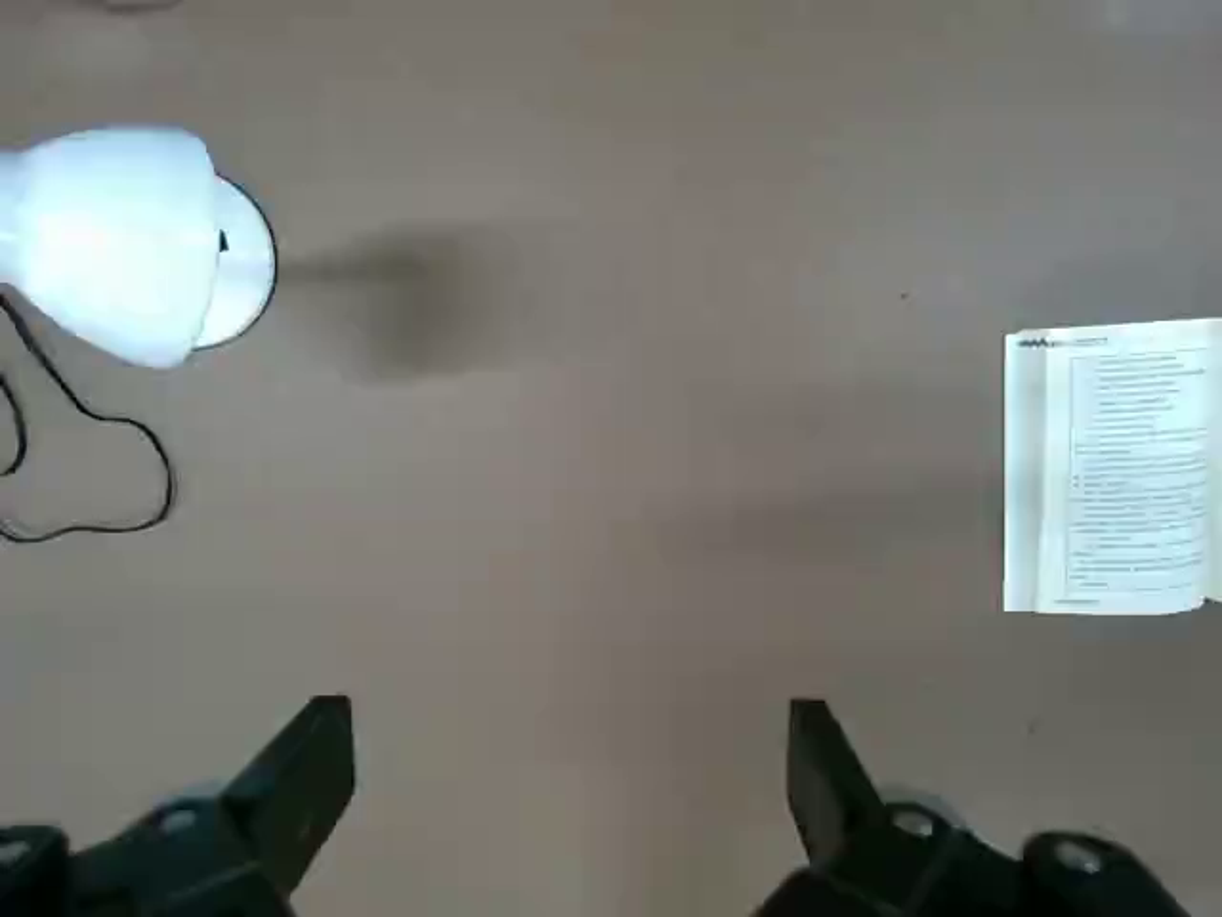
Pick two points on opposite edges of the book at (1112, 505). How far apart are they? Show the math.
Physical size ≈ 23.5 cm
Opposite edges: (1112, 325), (1112, 612)
Apparent size = 612 − 325 = 287 px
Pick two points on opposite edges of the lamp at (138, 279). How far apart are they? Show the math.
Physical size ≈ 10.3 cm
Opposite edges: (138, 127), (138, 363)
Apparent size = 363 − 127 = 236 px
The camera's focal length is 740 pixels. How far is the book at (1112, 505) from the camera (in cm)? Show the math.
Depth = focal length × physical size / apparent size = 740 × 23.5 / 287 = 60.6 cm
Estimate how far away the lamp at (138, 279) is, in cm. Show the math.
Depth = focal length × physical size / apparent size = 740 × 10.3 / 236 = 32.3 cm
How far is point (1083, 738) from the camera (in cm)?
65.8
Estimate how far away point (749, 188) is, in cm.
59.2
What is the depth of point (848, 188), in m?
0.59
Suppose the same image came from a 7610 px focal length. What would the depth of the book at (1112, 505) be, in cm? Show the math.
Depth = focal length × physical size / apparent size = 7610 × 23.5 / 287 = 623.1 cm
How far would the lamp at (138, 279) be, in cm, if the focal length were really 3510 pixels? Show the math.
Depth = focal length × physical size / apparent size = 3510 × 10.3 / 236 = 153.2 cm
